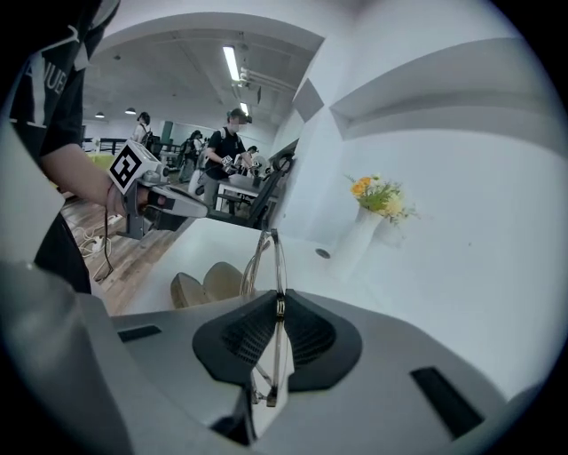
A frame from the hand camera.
Looking at this photo, what's the depth of the spot at x=242, y=207? Measure in cm.
297.4
Tell me how far into the scene the spot at x=320, y=289 sits, measured from the camera. Measure in cm.
35.0
Check: the spot at x=173, y=139 nearer than 200 cm to camera? (Y/N)
N
Do you think the spot at x=323, y=307 or the spot at x=331, y=291 is closer to the camera?
spot at x=323, y=307
The spot at x=359, y=277 vs the spot at x=363, y=175, which is nearer the lens?
spot at x=359, y=277
